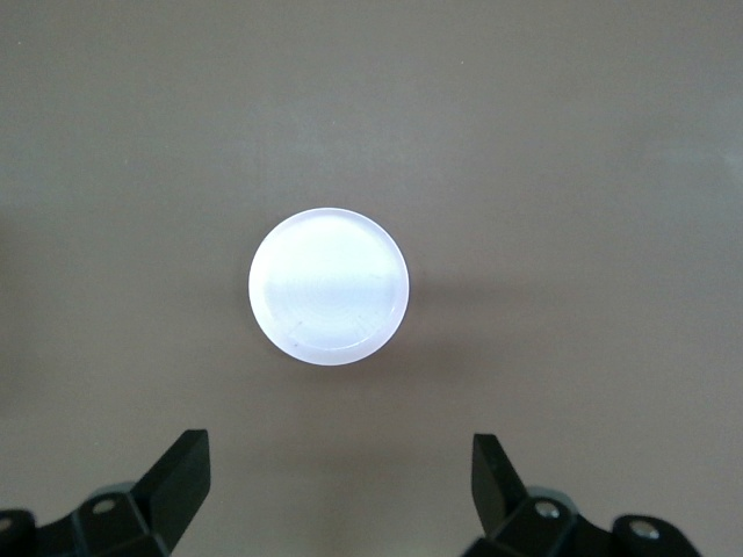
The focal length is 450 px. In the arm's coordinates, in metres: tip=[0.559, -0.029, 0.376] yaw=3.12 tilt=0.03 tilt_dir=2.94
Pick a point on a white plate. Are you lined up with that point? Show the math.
White plate: pixel (329, 287)
Spot straight below the gripper: (354, 293)
Gap right in the picture ≈ -0.030 m
Gap up in the picture ≈ 0.007 m
Picture right, in the arm's axes = (cos(yaw), sin(yaw)) = (cos(3.12), sin(3.12)) = (-1.000, 0.022)
Picture up, in the arm's axes = (-sin(yaw), cos(yaw)) = (-0.022, -1.000)
Move = gap right · picture right + gap up · picture up = -0.030 · (-1.000, 0.022) + 0.007 · (-0.022, -1.000) = (0.030, -0.008) m
Target = tip + move = (0.559, -0.029) + (0.030, -0.008) = (0.589, -0.037) m
Length of the move = √(0.030² + (-0.008)²) = 0.031 m
Lined up (within 0.02 m)? 0.031 ≥ 0.02, so no
